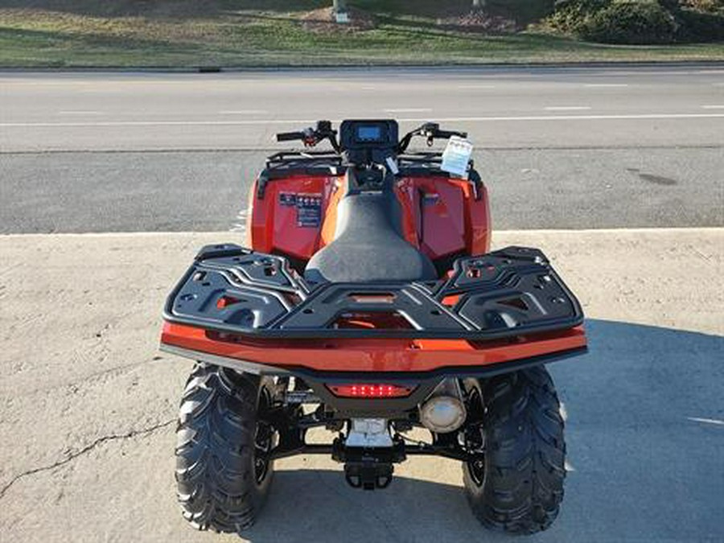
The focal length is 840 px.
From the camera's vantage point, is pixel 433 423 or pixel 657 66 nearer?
pixel 433 423

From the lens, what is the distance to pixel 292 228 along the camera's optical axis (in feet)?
13.0

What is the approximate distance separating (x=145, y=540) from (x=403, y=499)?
103 cm

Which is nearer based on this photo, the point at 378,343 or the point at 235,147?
the point at 378,343

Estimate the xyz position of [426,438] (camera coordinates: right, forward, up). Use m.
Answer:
(0.30, 3.90, -0.77)

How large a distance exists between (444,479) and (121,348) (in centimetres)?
215

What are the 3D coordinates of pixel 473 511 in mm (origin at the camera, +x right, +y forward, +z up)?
(438, 3320, -943)

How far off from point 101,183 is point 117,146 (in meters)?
2.12

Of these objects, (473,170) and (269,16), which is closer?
(473,170)

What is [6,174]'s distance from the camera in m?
9.36

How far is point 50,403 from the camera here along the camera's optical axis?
421cm

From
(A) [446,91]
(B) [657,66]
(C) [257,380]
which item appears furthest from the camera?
(B) [657,66]

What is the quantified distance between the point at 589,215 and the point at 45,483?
552 cm

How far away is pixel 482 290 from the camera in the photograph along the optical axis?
106 inches

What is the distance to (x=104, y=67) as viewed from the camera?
70.0 ft

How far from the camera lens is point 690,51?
2566 centimetres

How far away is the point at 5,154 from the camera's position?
10406 mm

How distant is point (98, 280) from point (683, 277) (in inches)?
158

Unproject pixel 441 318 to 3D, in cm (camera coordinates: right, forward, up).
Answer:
(24, 251, -14)

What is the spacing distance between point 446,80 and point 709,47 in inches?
506

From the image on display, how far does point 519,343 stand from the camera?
255cm

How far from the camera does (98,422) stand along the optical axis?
159 inches

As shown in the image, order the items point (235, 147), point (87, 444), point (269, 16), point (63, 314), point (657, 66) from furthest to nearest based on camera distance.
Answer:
point (269, 16), point (657, 66), point (235, 147), point (63, 314), point (87, 444)
